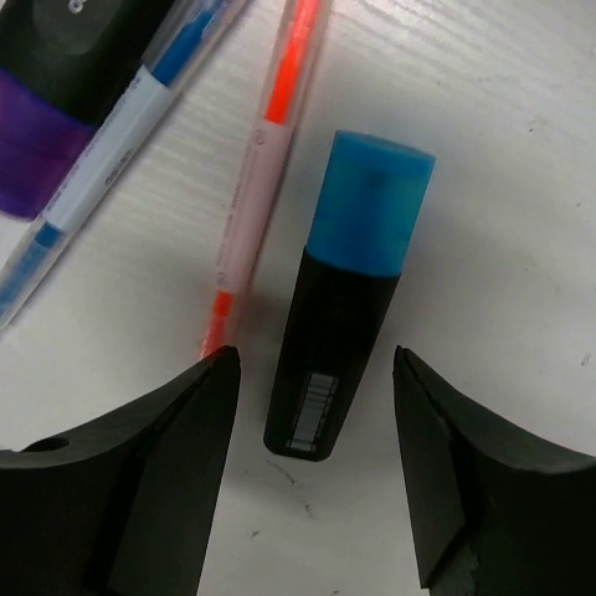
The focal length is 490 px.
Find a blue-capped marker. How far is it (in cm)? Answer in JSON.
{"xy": [378, 176], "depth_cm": 12.0}
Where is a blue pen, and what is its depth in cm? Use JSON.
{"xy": [195, 24], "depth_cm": 11.1}
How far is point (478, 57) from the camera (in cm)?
11.9
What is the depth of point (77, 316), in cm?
14.9
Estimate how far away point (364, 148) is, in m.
0.118
